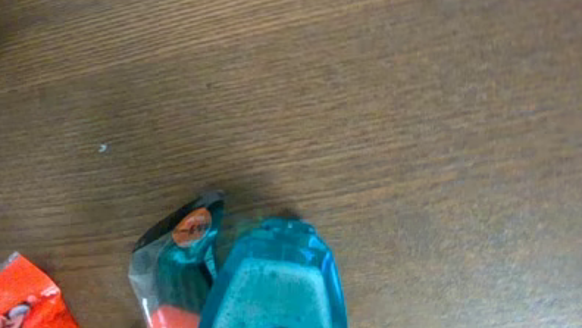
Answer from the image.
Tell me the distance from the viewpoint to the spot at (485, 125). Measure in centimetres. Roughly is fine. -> 25 cm.
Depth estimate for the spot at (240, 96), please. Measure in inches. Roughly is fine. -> 10 in.
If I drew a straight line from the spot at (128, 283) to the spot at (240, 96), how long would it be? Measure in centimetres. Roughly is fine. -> 11 cm.
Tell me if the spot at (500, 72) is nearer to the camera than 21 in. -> Yes.
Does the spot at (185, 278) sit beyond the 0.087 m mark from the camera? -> Yes.
